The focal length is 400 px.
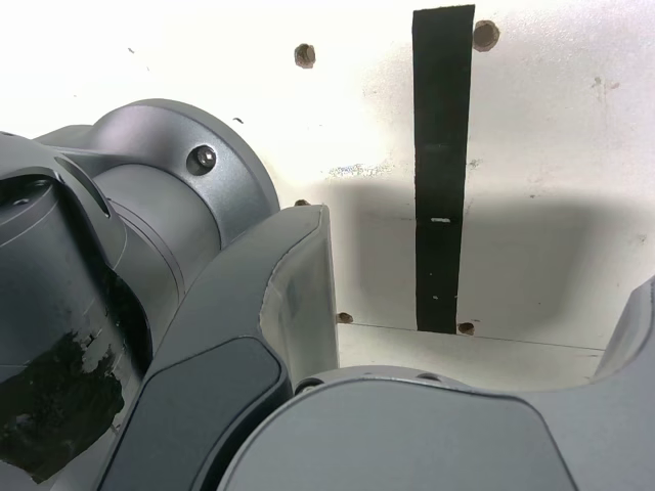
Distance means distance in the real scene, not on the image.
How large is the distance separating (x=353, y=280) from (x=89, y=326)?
0.407 feet

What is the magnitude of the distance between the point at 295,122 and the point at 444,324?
0.413 feet

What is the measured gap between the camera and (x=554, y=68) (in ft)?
0.437

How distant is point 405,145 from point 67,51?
15.6cm

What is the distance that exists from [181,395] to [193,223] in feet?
0.368

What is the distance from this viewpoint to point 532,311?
0.189m

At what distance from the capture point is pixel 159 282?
0.145 m

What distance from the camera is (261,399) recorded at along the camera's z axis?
0.210ft

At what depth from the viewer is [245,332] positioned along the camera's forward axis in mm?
75

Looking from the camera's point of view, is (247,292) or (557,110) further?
(557,110)

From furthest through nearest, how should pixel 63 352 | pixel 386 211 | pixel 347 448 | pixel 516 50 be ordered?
pixel 386 211, pixel 516 50, pixel 63 352, pixel 347 448

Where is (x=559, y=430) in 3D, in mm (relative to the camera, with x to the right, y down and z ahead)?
(31, 25, 53)

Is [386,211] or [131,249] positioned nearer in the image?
[131,249]

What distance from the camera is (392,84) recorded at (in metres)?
0.150

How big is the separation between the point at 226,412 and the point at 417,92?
13.0 centimetres

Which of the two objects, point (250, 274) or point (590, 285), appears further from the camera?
point (590, 285)

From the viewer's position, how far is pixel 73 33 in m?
0.172

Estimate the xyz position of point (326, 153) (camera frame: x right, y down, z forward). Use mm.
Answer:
(1, -40, 172)

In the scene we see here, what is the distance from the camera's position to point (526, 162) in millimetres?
153

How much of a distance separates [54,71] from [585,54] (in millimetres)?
219

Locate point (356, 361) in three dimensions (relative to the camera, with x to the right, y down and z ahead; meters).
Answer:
(0.020, 0.070, 0.242)

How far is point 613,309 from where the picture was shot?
0.177 metres

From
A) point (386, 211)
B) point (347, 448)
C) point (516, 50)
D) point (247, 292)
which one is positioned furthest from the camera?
point (386, 211)
